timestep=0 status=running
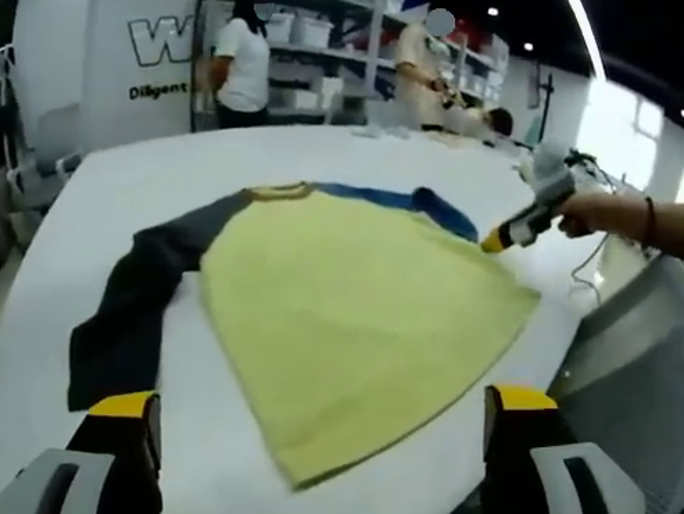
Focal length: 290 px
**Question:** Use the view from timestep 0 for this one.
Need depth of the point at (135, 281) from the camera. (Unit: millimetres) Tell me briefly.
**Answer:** About 244 mm from the camera.

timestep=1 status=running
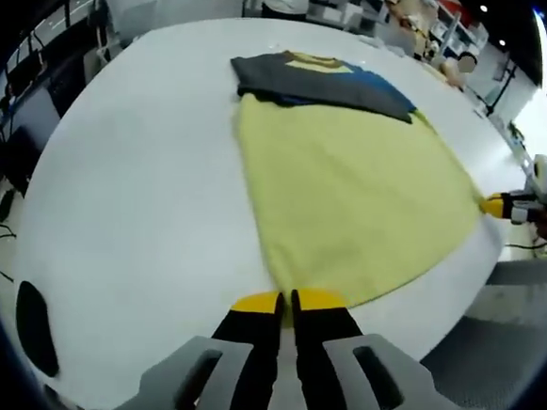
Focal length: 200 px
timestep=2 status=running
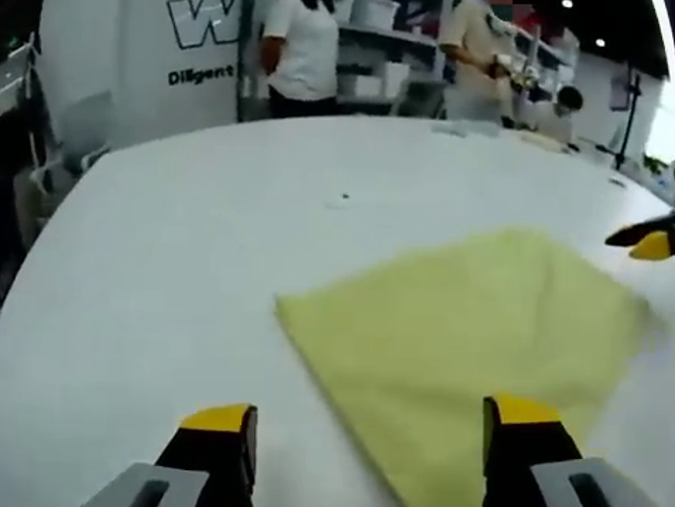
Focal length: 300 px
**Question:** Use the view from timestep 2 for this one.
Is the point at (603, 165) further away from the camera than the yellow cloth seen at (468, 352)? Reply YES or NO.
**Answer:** YES

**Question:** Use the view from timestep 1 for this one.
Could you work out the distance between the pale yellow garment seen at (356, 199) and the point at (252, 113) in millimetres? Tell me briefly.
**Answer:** I'd say 144 mm.

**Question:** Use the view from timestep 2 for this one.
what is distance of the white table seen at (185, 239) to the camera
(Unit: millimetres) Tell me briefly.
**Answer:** 301 mm from the camera.

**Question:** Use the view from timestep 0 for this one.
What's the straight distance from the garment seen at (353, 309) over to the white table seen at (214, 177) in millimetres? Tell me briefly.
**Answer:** approx 439 mm

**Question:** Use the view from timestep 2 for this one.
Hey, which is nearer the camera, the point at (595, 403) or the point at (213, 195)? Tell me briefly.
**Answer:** The point at (595, 403), it seems.

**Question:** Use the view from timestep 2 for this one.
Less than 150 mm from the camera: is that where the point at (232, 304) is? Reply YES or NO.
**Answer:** NO

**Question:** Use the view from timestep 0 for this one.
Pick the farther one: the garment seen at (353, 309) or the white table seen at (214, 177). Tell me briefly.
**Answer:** the white table

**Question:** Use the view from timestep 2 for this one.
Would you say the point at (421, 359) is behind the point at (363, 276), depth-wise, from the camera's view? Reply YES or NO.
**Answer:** NO

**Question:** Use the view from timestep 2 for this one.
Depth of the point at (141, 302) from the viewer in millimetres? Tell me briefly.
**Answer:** It's roughly 219 mm from the lens.

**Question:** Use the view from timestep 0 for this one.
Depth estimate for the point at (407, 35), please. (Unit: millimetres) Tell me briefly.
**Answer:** Close to 1411 mm.

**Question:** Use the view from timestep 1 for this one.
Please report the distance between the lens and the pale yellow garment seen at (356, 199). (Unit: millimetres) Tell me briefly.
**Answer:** I'd estimate 165 mm.

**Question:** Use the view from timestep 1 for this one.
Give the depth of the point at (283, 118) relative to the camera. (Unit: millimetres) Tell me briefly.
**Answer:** Its depth is about 208 mm.

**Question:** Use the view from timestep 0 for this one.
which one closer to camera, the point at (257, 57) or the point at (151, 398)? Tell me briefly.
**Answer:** The point at (151, 398), by the look of it.

